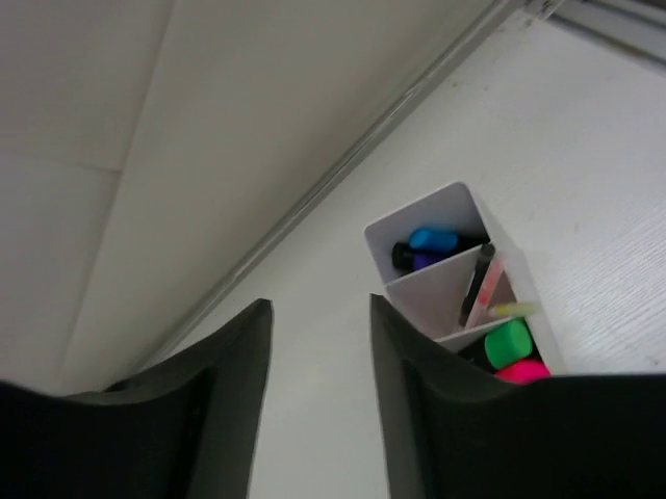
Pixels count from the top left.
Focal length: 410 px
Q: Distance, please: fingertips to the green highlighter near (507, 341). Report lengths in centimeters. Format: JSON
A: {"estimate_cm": 18.6}
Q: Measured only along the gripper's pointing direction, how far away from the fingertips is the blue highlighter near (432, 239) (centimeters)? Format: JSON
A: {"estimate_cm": 14.7}
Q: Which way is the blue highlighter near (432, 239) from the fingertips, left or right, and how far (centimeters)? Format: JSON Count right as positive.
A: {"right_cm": 8.7}
